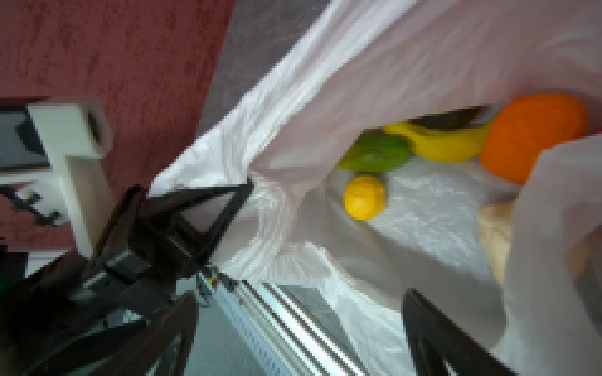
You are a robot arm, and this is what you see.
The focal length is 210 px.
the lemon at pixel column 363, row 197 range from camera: 10 inches
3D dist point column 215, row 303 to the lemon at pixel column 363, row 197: 16 inches
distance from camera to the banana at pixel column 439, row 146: 9 inches
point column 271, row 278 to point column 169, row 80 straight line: 23 inches
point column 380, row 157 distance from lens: 10 inches
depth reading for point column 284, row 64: 3 inches
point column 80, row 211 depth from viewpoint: 5 inches
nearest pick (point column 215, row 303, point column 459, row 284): point column 459, row 284
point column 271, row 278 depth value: 9 inches
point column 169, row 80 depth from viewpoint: 23 inches
